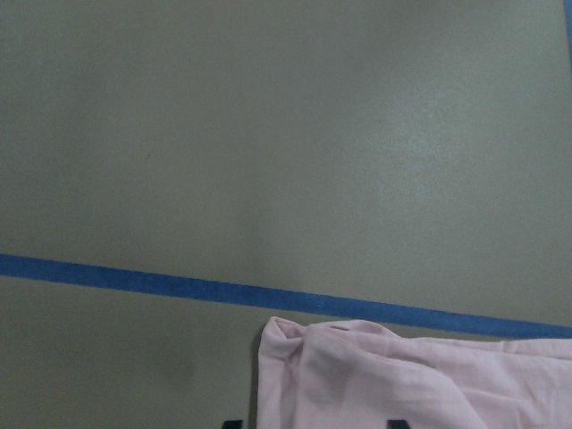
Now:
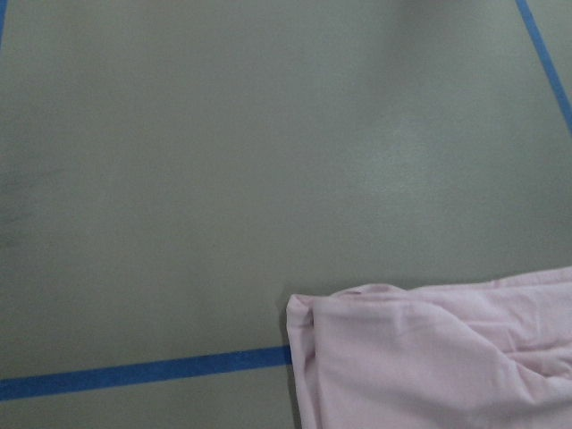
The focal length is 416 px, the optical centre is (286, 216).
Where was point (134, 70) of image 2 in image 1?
out of view
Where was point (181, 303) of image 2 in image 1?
[98, 207]
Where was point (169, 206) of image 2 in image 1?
[113, 104]
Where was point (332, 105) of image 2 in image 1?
[323, 39]
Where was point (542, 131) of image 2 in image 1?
[548, 123]
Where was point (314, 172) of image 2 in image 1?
[281, 106]
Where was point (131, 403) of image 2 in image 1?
[17, 296]
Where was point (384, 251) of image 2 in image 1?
[333, 207]
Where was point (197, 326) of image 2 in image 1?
[107, 235]
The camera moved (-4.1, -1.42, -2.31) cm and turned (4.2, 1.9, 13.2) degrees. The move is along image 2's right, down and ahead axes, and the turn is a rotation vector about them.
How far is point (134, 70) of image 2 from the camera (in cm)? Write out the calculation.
In image 1: out of view, so can't triangulate
Depth by eye ≈ 28.0 cm
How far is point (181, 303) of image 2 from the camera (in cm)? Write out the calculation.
In image 1: (98, 207)
Lens distortion: small
Corrected for the turn = (98, 207) rotated by (-4.2, -1.9, -13.2) degrees = (87, 283)
Parallax in x = 87 - 181 = -94 px
Pixels from centre = 87 - 286 = -199 px
Depth = (focal length · move right - pixels from centre · move ahead) / parallax = (416 · (-4.1) - (-199) · (-2.31)) / (-94) = (-1705.6 - 459.69) / (-94) = -2165.29 / (-94) = 23.0 cm
